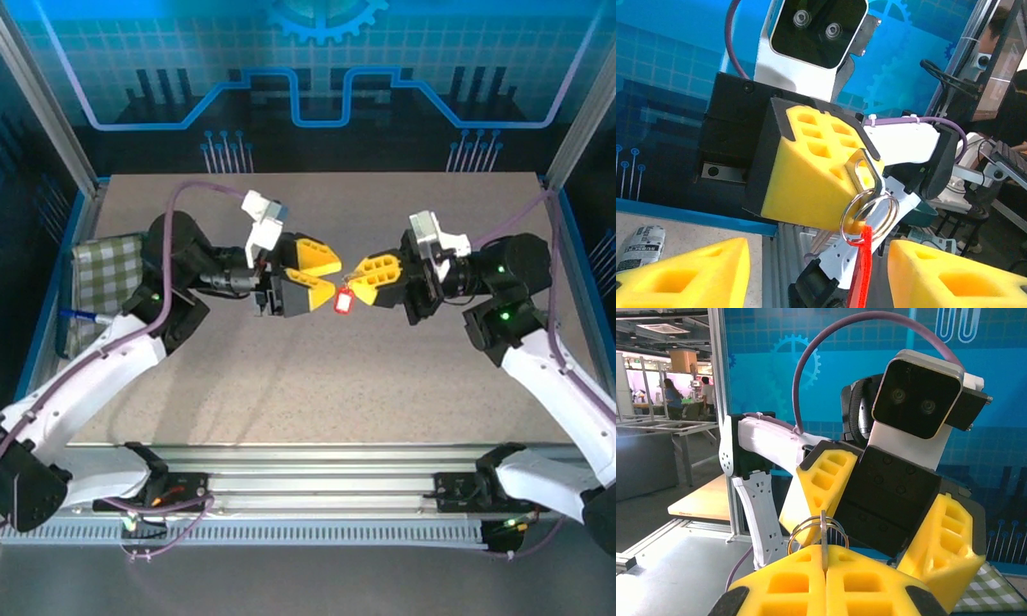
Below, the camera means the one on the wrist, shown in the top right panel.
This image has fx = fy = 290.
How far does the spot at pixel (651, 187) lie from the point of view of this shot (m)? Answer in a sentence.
I'd estimate 0.697m.

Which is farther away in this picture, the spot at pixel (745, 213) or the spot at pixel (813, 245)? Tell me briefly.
The spot at pixel (745, 213), I'd say.

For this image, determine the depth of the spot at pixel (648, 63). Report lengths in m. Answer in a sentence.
It's roughly 0.584m from the lens.

